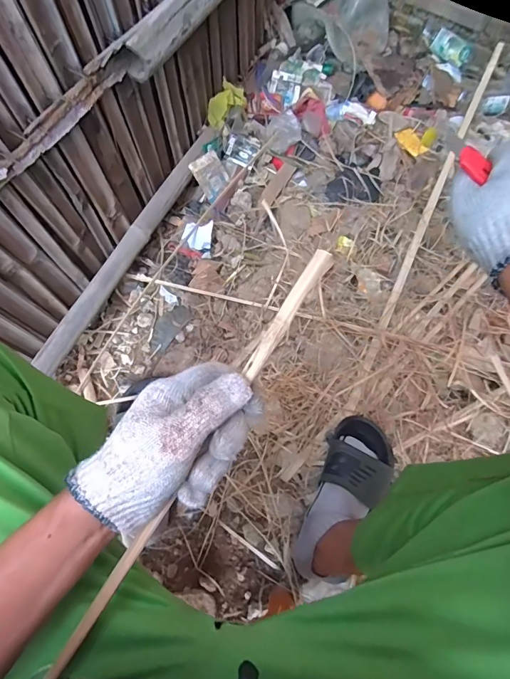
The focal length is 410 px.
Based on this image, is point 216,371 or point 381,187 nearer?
point 216,371

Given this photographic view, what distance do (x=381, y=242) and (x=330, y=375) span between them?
1.057ft

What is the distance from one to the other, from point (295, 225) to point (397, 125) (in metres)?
0.362

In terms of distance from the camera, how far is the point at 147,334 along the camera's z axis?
34.37 inches

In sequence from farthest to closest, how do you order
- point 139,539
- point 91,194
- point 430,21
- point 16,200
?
point 430,21
point 91,194
point 16,200
point 139,539

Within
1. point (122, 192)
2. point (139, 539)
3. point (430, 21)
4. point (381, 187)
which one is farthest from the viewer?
point (430, 21)

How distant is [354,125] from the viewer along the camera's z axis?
3.285 feet

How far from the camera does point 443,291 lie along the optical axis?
2.891 ft

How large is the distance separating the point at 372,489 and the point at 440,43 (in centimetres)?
110.1

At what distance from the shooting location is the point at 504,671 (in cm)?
28.5

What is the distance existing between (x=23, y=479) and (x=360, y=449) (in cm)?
54.4

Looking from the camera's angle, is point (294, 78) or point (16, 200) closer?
point (16, 200)

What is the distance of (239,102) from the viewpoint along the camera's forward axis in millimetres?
919

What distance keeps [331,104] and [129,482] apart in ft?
3.431

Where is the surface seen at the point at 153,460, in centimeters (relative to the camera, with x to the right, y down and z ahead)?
(-7.0, 8.4, 28.1)

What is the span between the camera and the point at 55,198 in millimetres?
652

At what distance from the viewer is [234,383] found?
31.2cm

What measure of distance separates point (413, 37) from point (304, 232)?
0.674 metres

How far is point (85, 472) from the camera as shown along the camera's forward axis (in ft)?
0.957

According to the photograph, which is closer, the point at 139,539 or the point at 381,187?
the point at 139,539

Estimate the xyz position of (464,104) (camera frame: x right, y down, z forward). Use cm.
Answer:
(53.6, -60.3, 103.8)

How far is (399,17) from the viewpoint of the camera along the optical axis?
3.574 feet

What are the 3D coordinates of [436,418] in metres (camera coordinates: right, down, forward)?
(0.350, 0.153, 0.783)
